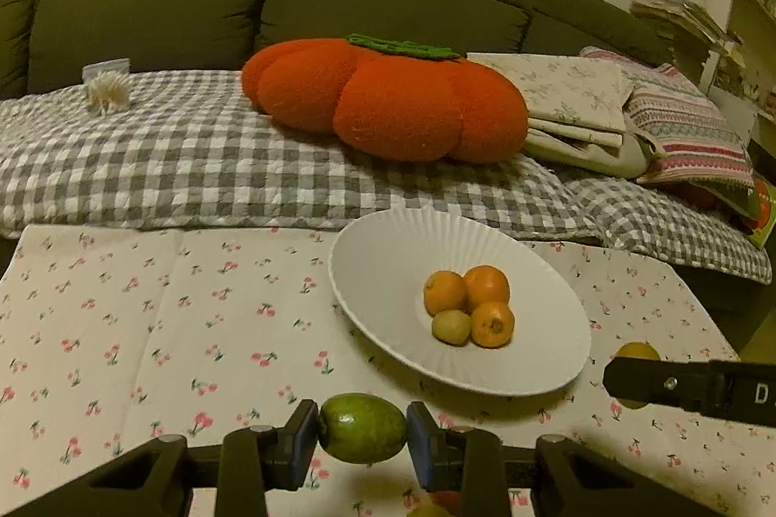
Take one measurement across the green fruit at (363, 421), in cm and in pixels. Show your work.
Real size ≈ 2.6 cm
Edges: (363, 394), (363, 465)
Apparent size = 465 − 394 = 71 px
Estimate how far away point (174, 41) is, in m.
0.673
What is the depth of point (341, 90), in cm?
37.7
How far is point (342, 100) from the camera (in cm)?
37.2
